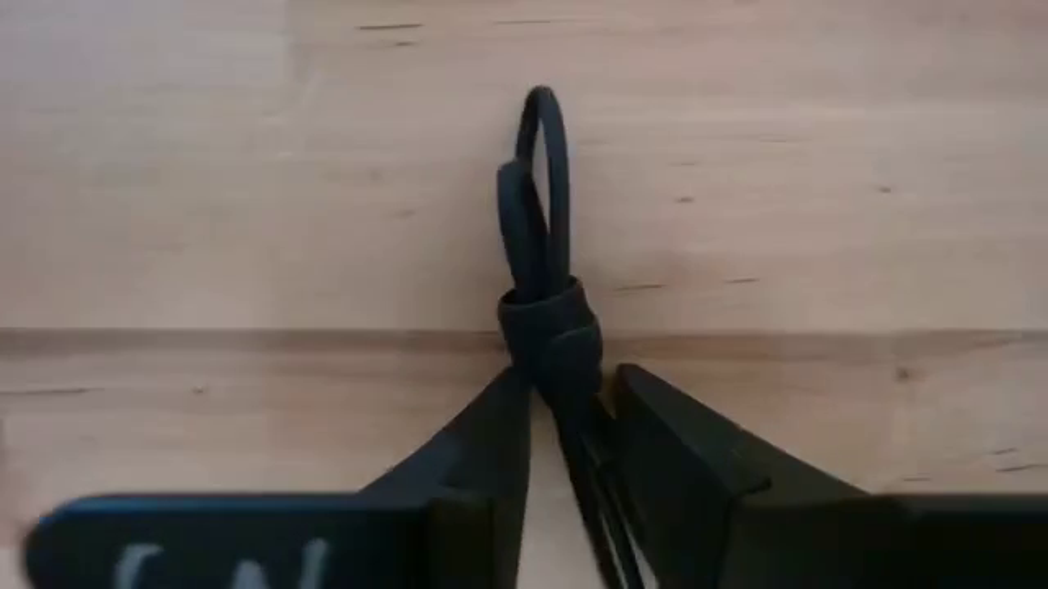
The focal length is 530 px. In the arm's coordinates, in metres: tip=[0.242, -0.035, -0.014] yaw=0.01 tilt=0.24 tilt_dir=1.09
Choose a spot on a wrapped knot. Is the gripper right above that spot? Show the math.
Wrapped knot: pixel (552, 337)
Going straight down, the gripper lands at: (577, 391)
Offset right in the image ≈ -0.008 m
Offset up in the image ≈ 0.015 m
Image right, in the arm's axes = (cos(yaw), sin(yaw)) = (cos(0.01), sin(0.01)) = (1.000, 0.010)
Image up, in the arm's axes = (-sin(yaw), cos(yaw)) = (-0.010, 1.000)
Move = offset right × image right + offset up × image up = -0.008 × (1.000, 0.010) + 0.015 × (-0.010, 1.000) = (-0.008, 0.015) m
Goal = tip + move = (0.242, -0.035) + (-0.008, 0.015) = (0.234, -0.020) m
Distance to move = √((-0.008)² + 0.015²) = 0.017 m
Lined up (within 0.02 m)? 0.017 < 0.02, so yes
